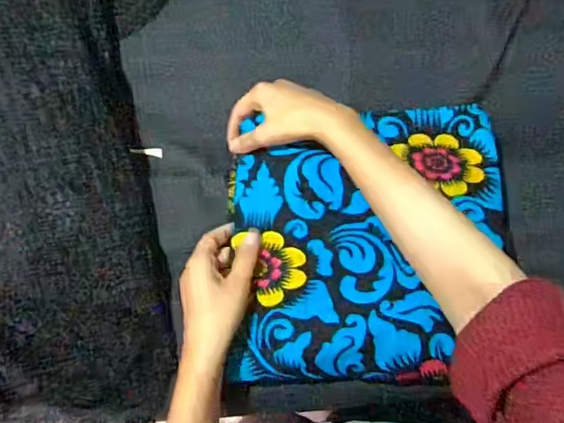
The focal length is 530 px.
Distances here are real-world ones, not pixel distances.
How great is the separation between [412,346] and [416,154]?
7.23 inches

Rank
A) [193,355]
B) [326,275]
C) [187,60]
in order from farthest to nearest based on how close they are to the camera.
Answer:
[187,60]
[326,275]
[193,355]

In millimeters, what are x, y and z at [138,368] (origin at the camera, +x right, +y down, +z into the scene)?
(-130, 143, 487)

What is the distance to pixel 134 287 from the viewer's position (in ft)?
1.636

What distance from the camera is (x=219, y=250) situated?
0.504 m

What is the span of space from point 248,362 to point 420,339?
5.80 inches

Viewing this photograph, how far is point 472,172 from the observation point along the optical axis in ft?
1.669

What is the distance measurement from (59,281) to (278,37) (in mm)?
386

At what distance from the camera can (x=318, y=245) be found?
49.0 centimetres

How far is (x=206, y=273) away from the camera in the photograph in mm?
461

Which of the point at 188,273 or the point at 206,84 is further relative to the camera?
the point at 206,84

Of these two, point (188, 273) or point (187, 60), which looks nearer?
point (188, 273)

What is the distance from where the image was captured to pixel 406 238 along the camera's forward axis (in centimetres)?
44.1

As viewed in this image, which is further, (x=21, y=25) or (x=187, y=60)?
(x=187, y=60)

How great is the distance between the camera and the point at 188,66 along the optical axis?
0.643 m

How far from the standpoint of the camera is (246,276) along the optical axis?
0.465 metres

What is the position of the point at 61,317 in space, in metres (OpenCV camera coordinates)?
(-0.192, 0.092, 0.470)

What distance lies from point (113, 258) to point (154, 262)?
38 mm

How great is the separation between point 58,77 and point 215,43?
210mm

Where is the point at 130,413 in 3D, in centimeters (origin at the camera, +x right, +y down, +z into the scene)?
(-13.5, 18.0, 47.9)

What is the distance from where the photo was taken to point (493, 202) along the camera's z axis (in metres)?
0.494

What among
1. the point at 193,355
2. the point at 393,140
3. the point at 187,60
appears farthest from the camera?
the point at 187,60

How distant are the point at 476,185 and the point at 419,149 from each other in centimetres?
6.4
